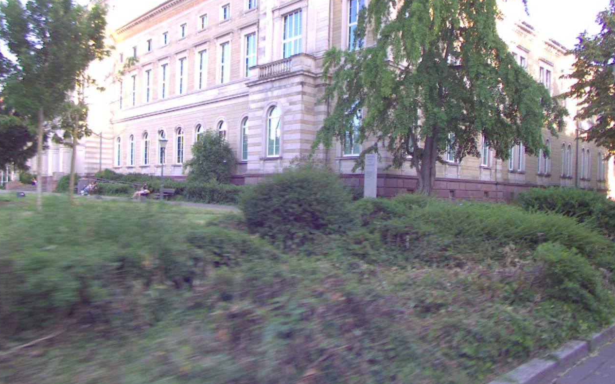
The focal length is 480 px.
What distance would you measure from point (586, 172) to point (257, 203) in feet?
188

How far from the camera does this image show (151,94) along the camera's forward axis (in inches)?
1870

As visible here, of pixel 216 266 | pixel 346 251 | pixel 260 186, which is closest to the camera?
pixel 216 266

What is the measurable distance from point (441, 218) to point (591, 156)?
5626 cm

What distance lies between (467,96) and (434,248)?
14716mm

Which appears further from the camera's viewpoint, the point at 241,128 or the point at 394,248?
the point at 241,128

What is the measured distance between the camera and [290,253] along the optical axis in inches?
297

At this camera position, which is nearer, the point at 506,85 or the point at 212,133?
the point at 506,85

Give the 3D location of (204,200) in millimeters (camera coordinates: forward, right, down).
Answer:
(30407, -6582, 486)

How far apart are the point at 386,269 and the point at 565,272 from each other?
2.59 meters

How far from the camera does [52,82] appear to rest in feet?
46.4

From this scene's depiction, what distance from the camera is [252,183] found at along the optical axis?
8356 millimetres

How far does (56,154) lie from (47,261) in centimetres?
6250

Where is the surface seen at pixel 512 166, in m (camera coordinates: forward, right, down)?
(42.05, 17.09, -2.03)

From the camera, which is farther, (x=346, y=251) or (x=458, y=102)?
(x=458, y=102)

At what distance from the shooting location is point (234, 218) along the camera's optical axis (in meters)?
8.10

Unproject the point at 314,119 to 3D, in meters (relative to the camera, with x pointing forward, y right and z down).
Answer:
(30.88, 0.38, -4.44)

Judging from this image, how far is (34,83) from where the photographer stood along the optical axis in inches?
543

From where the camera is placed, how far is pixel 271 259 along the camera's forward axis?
20.9 feet

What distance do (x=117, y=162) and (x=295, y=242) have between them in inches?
1986

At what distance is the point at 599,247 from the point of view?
25.4 ft

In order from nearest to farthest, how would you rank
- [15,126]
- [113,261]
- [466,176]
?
1. [113,261]
2. [15,126]
3. [466,176]

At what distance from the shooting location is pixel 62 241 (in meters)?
4.21
